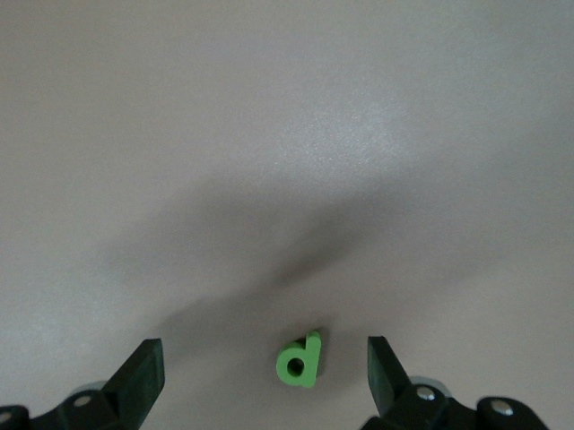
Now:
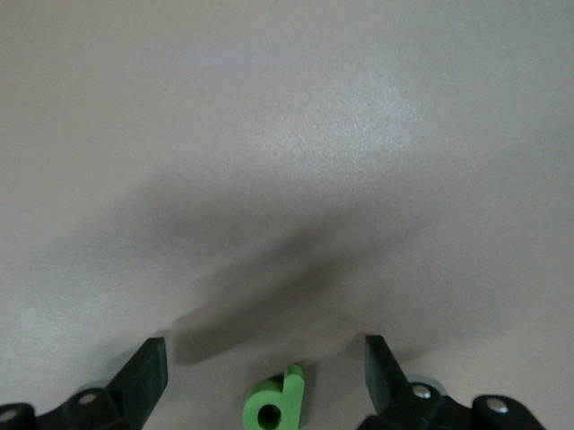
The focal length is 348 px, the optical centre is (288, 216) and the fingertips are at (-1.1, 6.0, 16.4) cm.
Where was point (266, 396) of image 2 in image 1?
[294, 352]
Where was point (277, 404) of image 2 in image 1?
[301, 358]
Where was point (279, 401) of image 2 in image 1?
[303, 356]
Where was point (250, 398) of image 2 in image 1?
[282, 353]
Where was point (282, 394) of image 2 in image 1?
[305, 351]
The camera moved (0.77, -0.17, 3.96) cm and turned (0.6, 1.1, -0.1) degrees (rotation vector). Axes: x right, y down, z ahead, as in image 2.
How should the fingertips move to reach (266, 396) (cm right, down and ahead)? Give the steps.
Same point in image 1: (294, 352)
Lens distortion: small
Corrected for the turn = (294, 352) rotated by (-0.6, -1.1, 0.1) degrees = (287, 356)
Parallax in y = 356 - 396 = -40 px
Pixels from centre = 356 - 216 = 140 px
Depth = (focal length × move down - pixels from centre × move ahead) / parallax = (348 × (-0.17) - 140 × 3.96) / (-40) = (-59.16 - 554.4) / (-40) = -613.56 / (-40) = 15.3 cm
Right of the camera = (x - centre x) × depth / focal length = (266 - 288) × 15.3 / 348 = -1.0 cm
Down from the camera = (y - centre y) × depth / focal length = (396 - 216) × 15.3 / 348 = 7.9 cm
From the fingertips = (right, down, depth) - fingertips = (-1.0, 7.9, 15.3) - (-1.1, 6.0, 16.4) = (0.1, 1.9, -1.1) cm
Is that point where the fingertips would close? no
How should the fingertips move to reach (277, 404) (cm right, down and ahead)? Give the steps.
Same point in image 1: (301, 358)
Lens distortion: small
Corrected for the turn = (301, 358) rotated by (-0.6, -1.1, 0.1) degrees = (294, 362)
Parallax in y = 362 - 404 = -42 px
Pixels from centre = 362 - 216 = 146 px
Depth = (focal length × move down - pixels from centre × move ahead) / parallax = (348 × (-0.17) - 146 × 3.96) / (-42) = (-59.16 - 578.16) / (-42) = -637.32 / (-42) = 15.2 cm
Right of the camera = (x - centre x) × depth / focal length = (277 - 288) × 15.2 / 348 = -0.5 cm
Down from the camera = (y - centre y) × depth / focal length = (404 - 216) × 15.2 / 348 = 8.2 cm
From the fingertips = (right, down, depth) - fingertips = (-0.5, 8.2, 15.2) - (-1.1, 6.0, 16.4) = (0.6, 2.2, -1.2) cm
Is that point where the fingertips would close? no
